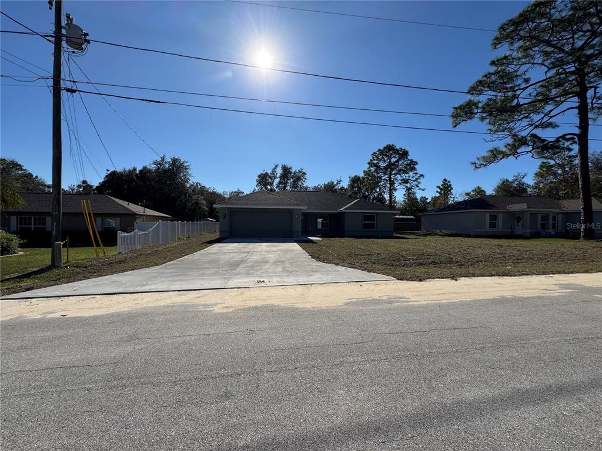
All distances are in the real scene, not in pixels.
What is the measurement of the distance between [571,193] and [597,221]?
58.4 feet

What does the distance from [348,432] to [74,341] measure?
378cm

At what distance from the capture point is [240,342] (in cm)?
408

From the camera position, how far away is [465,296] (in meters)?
6.62

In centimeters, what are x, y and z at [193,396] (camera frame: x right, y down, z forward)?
(-96, 152, 282)

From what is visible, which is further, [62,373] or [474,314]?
[474,314]

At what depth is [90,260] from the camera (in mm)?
11523

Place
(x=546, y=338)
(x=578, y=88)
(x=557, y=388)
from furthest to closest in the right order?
(x=578, y=88) > (x=546, y=338) > (x=557, y=388)

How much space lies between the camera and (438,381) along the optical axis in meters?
3.04

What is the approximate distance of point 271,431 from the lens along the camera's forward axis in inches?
92.1

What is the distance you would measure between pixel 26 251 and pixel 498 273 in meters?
21.9

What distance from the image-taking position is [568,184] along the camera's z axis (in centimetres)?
4275

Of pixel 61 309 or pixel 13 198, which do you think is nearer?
pixel 61 309

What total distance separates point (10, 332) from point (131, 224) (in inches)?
923

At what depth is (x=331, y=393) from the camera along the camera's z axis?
286cm

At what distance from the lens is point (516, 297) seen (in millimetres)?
6488

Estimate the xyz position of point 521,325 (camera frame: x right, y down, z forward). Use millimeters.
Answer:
(3279, 1480, 4695)

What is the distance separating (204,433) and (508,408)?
2.44 m

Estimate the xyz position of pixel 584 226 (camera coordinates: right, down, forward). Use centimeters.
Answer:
(2068, 11, 2309)

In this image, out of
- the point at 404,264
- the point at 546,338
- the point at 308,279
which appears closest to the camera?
the point at 546,338

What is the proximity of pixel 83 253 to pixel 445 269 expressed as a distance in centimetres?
1600

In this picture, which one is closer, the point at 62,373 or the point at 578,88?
the point at 62,373

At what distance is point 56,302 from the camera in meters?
6.36
